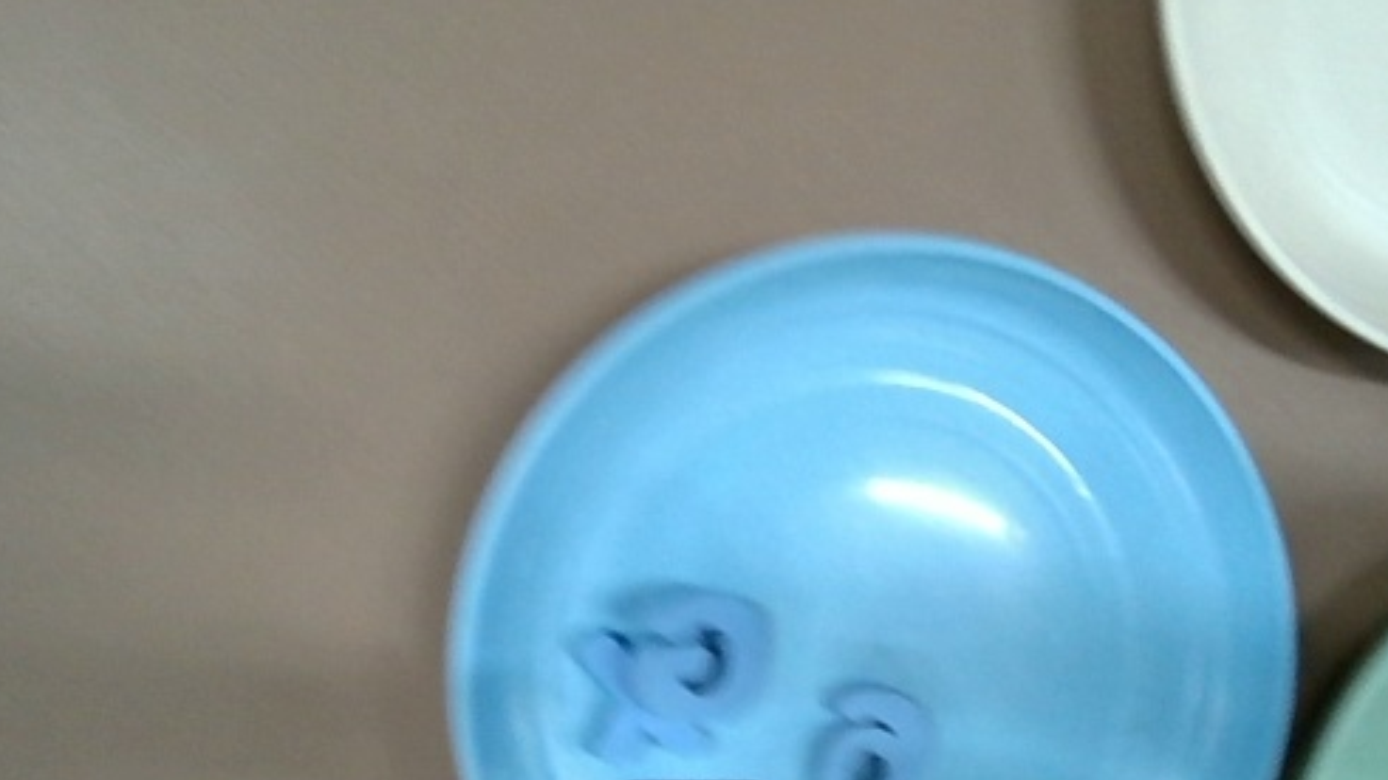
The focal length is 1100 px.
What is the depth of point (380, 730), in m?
0.262
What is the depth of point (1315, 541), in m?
0.297
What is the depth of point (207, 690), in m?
0.255
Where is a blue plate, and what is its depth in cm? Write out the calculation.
Position in the image: (982, 515)
Endpoints: (482, 508), (1291, 700)
Apparent span = sqrt((1291 - 482)^2 + (700 - 508)^2) = 831 px
Real span ≈ 20.2 cm
Distance from the camera = focal length * real span / apparent span = 1100 * 20.2 / 831 = 26.7 cm
